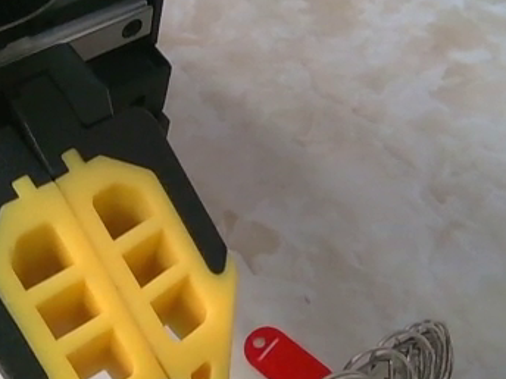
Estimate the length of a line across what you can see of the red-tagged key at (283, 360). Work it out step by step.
Physical size ~ 2.1 cm
Endpoints: (268, 378), (297, 344)
Size in pixels = sqrt((297 - 268)**2 + (378 - 344)**2) = 45 px
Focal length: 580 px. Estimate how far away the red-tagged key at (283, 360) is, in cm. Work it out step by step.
Distance from the camera = focal length * physical size / size in pixels = 580 * 2.1 / 45 = 27.1 cm
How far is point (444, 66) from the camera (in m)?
0.381
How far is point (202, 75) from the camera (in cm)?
41.3
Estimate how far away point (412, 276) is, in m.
0.293
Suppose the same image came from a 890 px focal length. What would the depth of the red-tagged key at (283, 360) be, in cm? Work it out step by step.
Distance from the camera = focal length * physical size / size in pixels = 890 * 2.1 / 45 = 41.5 cm
